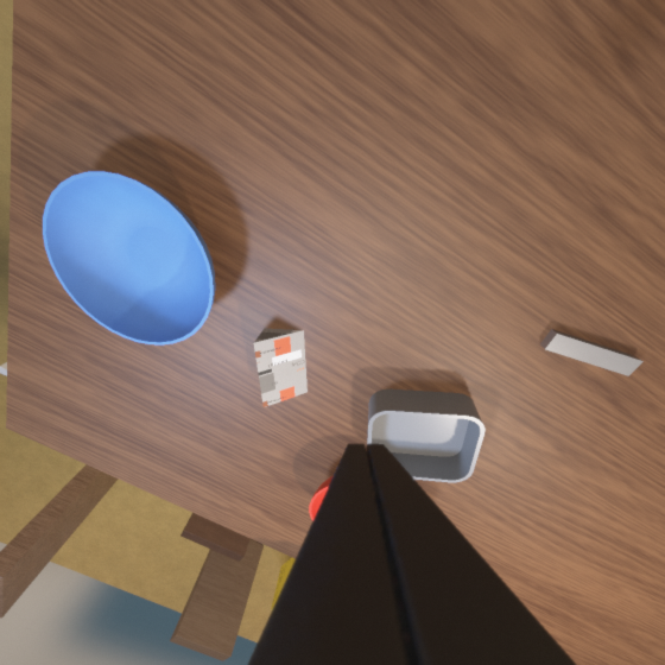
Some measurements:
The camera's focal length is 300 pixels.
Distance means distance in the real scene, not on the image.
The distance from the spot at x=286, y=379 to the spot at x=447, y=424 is 20.2 cm.
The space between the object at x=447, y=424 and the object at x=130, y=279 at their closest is 20.0 cm.
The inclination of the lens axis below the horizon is 61°.
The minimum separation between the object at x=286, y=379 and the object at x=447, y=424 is 7.7 cm.
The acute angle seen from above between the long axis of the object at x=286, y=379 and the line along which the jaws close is 89°.
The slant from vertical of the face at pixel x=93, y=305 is 20°.
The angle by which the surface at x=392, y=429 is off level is 0°.
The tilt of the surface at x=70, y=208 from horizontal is 62°.
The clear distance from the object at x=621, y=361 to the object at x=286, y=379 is 24.5 cm.
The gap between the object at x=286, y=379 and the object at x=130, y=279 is 5.1 cm.
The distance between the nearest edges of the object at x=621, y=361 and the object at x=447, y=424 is 9.2 cm.
